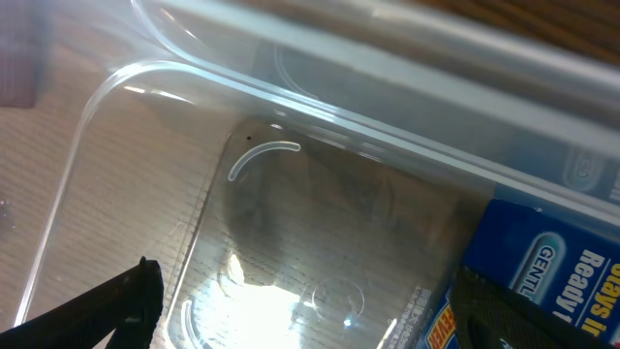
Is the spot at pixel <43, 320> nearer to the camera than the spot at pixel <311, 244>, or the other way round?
the spot at pixel <43, 320>
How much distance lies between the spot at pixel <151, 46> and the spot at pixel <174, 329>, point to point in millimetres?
117 mm
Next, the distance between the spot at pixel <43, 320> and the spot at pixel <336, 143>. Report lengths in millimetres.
95 mm
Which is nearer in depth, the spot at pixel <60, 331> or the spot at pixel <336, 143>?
the spot at pixel <60, 331>
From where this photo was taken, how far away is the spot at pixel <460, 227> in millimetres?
118 mm
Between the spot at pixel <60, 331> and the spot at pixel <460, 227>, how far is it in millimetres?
120 mm
